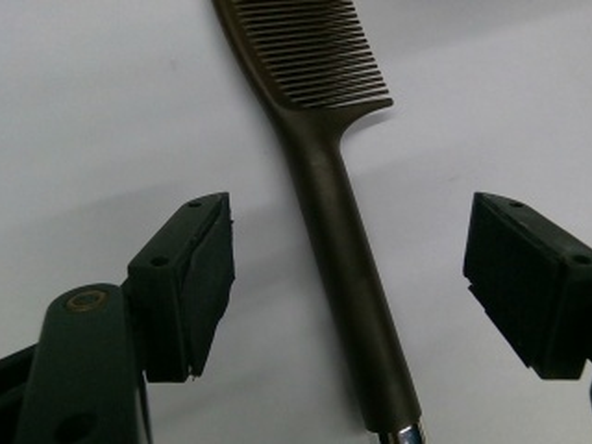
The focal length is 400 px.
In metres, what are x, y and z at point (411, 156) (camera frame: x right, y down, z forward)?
(0.045, -0.025, 0.153)

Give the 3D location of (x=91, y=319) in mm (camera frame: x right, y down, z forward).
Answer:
(-32, 15, 65)

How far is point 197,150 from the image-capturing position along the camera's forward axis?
14.2 centimetres

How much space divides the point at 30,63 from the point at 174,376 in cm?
12.0

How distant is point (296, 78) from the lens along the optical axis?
0.145 m

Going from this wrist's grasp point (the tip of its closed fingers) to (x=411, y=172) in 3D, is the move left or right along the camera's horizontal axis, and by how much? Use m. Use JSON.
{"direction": "right", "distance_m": 0.027}

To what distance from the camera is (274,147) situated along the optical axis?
146 mm

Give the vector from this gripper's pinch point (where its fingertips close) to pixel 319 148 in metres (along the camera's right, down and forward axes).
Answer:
(-0.010, -0.027, 0.027)

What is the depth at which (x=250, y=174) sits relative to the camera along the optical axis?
0.472 ft

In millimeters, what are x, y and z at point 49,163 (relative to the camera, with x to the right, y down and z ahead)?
(-79, -19, 135)

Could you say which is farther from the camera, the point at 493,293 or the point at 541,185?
the point at 541,185

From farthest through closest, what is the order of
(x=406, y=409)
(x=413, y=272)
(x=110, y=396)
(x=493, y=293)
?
1. (x=413, y=272)
2. (x=406, y=409)
3. (x=493, y=293)
4. (x=110, y=396)

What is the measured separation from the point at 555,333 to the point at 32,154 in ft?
0.503

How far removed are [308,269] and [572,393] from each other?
120mm

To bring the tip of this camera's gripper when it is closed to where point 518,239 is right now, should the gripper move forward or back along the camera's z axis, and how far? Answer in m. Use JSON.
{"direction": "back", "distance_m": 0.031}

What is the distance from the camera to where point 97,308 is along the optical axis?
6.8 centimetres

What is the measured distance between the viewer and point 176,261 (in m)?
0.072

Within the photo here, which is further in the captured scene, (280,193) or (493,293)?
(280,193)

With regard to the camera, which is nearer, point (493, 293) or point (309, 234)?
point (493, 293)

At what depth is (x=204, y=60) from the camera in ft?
0.477

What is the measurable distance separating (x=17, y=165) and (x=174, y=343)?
0.098 metres

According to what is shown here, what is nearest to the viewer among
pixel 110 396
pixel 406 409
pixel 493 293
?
pixel 110 396

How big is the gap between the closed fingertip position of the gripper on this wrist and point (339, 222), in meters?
0.026

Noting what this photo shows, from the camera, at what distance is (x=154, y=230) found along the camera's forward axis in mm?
138

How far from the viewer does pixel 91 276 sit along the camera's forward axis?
0.437ft

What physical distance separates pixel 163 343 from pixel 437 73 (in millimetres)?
143
